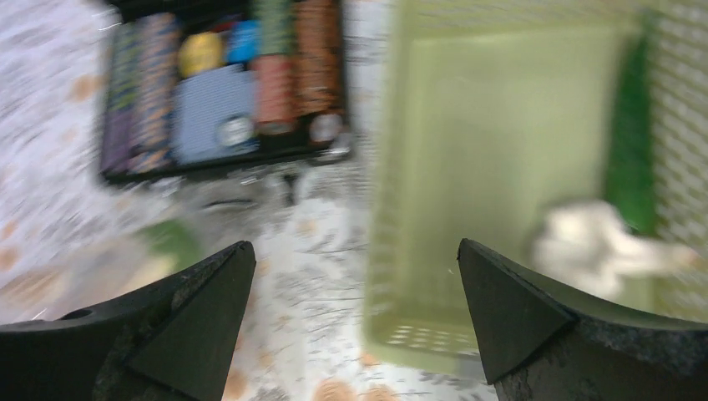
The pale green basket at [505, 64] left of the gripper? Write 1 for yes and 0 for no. 0
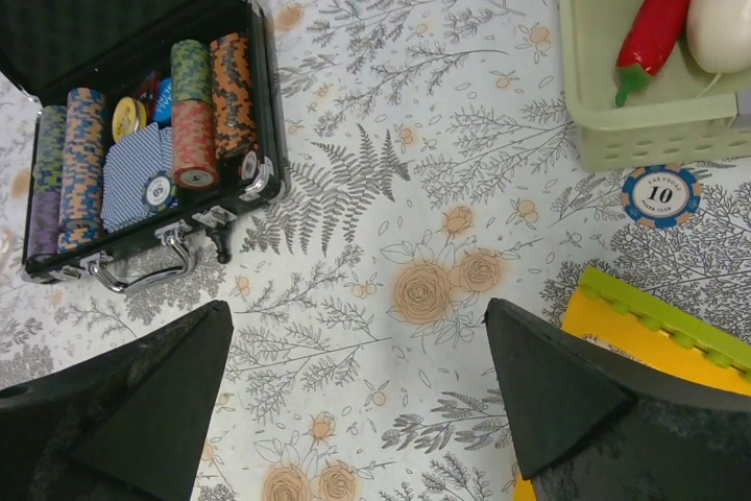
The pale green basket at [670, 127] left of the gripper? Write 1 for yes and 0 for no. 0
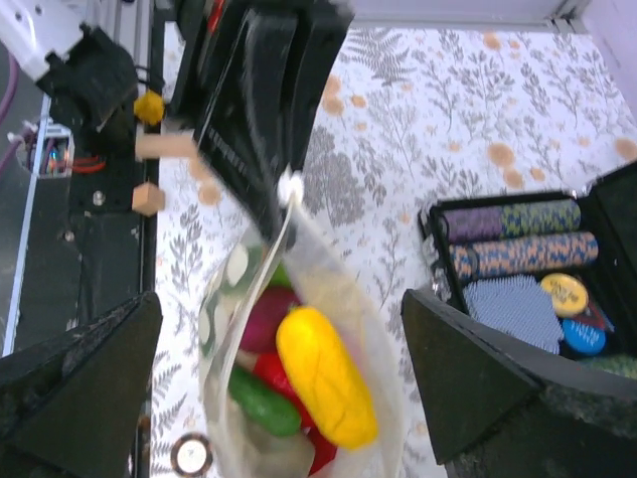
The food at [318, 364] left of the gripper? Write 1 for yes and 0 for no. 0
